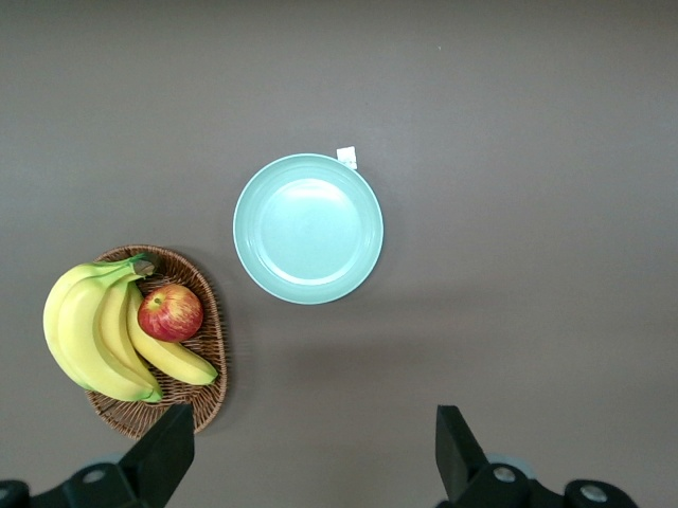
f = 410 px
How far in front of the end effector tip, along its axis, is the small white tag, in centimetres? 40.3 cm
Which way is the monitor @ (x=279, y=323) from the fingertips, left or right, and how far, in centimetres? I don't see a monitor.
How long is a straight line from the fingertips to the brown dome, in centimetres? The camera can't see the brown dome from here.
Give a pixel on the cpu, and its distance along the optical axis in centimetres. I can't find the cpu in this picture.
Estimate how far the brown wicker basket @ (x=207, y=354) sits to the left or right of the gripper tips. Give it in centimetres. 17.9 cm to the left
